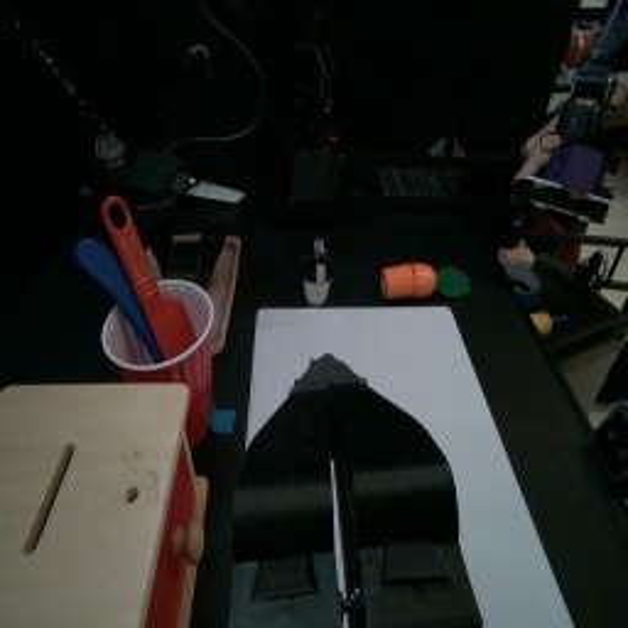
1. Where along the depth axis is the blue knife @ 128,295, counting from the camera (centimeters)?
~33.4 cm.
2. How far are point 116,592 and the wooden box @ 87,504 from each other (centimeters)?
~5.1 cm.
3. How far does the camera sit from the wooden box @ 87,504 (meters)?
~0.229 m.
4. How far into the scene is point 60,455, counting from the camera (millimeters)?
~248 mm.
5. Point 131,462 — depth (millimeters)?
~247 mm.
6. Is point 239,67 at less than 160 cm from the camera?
Yes.
